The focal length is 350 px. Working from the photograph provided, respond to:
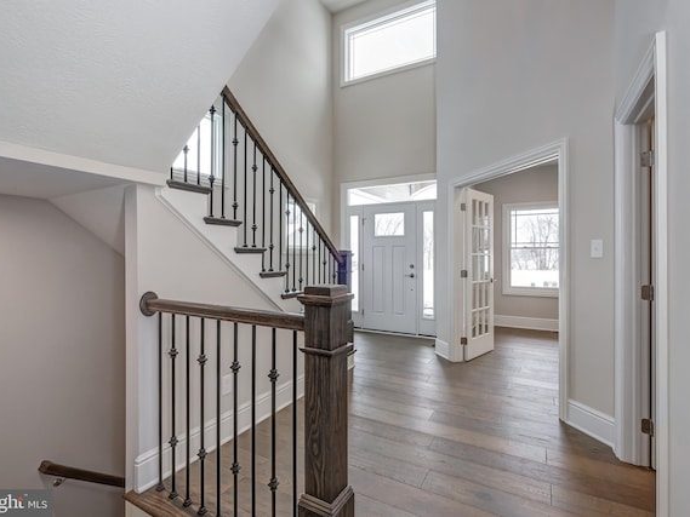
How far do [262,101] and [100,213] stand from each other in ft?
9.06

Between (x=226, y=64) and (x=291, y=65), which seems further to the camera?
(x=291, y=65)

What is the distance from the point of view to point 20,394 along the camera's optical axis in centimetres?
234

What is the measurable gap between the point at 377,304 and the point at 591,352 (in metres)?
3.33

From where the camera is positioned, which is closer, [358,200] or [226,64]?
[226,64]

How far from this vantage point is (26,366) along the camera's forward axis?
2354 millimetres

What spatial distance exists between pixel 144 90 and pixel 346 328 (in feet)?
4.12

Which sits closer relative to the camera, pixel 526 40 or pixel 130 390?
pixel 130 390

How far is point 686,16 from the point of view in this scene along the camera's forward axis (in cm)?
107

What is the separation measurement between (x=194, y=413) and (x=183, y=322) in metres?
0.56

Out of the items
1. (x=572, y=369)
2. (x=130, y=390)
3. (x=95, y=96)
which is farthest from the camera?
(x=572, y=369)

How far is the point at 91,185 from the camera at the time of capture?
1.89 m

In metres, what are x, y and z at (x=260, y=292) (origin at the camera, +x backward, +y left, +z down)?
(-2.60, 0.61, 0.25)

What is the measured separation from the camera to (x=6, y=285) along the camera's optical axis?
89.1 inches

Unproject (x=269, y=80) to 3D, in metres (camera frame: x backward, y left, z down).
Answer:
(-4.45, 0.93, -2.24)

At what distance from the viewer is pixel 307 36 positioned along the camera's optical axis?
5108mm

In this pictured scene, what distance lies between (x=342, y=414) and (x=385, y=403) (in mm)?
1707

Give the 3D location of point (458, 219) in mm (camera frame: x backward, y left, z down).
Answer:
(-3778, -1242, -420)

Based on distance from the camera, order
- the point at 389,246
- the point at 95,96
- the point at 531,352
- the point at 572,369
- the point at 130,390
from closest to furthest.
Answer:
the point at 95,96 < the point at 130,390 < the point at 572,369 < the point at 531,352 < the point at 389,246

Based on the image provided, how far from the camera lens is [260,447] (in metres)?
2.24

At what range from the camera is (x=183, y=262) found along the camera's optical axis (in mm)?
2059

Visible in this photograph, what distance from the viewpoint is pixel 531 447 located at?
2112 millimetres

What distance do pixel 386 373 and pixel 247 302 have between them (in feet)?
5.52
